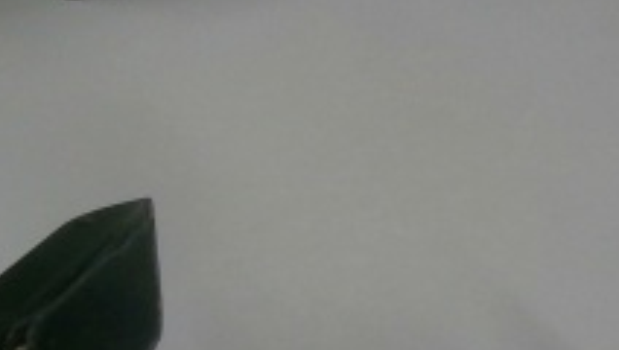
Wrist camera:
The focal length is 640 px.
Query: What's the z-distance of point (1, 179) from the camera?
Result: 9.8 inches
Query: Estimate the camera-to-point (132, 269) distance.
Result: 3.3 inches
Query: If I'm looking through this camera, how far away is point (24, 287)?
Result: 2.8 inches
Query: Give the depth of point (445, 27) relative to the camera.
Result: 13.2 inches
